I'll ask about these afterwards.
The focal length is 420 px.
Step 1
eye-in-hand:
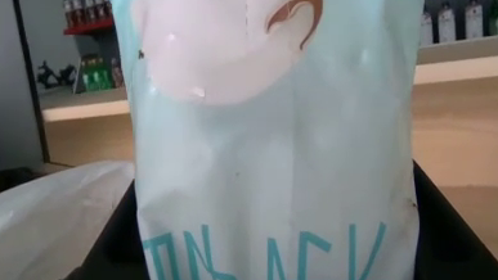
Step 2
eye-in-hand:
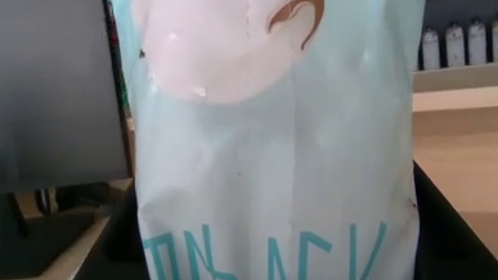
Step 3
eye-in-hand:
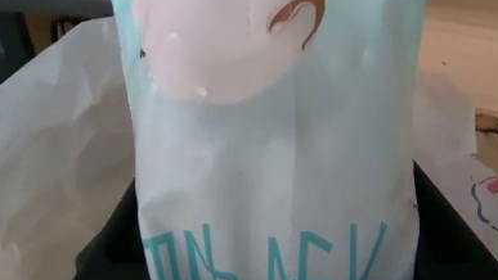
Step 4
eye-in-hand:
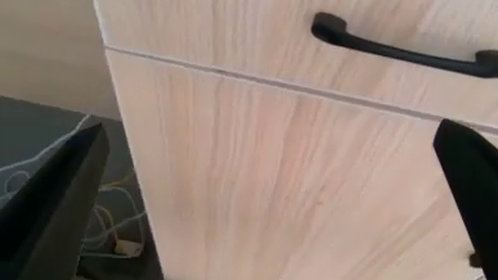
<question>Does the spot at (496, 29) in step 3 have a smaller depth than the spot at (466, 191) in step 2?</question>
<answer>yes</answer>
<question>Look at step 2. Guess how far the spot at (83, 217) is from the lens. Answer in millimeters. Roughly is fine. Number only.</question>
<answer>716</answer>
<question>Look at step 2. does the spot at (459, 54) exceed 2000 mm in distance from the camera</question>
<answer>no</answer>
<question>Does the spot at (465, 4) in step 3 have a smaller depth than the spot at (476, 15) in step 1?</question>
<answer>yes</answer>
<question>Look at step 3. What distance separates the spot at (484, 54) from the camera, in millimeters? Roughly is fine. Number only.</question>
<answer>423</answer>
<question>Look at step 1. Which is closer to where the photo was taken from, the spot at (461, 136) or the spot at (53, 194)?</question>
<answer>spot at (53, 194)</answer>
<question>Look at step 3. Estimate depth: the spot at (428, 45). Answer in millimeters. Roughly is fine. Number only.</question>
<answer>451</answer>
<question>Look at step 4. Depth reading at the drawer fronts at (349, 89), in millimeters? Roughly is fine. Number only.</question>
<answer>368</answer>
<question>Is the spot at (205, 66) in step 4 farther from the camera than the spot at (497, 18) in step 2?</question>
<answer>no</answer>
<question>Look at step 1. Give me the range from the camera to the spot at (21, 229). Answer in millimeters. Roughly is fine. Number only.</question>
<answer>407</answer>
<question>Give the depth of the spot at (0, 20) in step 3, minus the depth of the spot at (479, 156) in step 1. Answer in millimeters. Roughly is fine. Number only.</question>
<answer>144</answer>
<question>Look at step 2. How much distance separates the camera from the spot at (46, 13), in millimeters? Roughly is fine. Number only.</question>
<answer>578</answer>
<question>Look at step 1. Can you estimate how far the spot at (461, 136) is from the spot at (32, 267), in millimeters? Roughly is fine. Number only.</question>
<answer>489</answer>
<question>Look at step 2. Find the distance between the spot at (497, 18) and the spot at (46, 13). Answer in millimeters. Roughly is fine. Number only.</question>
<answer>1631</answer>
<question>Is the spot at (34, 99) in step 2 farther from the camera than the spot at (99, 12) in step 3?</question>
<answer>yes</answer>
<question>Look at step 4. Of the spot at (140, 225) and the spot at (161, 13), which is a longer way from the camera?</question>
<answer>spot at (140, 225)</answer>
